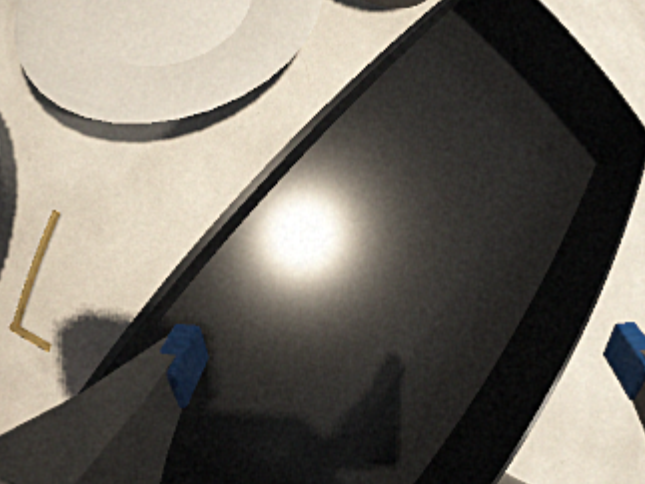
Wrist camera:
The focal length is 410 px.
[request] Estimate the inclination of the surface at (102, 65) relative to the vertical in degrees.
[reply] 65
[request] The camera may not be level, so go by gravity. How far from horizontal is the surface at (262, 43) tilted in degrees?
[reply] 21
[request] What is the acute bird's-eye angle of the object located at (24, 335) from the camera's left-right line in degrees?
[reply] 69
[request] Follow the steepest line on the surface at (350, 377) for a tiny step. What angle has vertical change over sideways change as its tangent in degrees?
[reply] 0
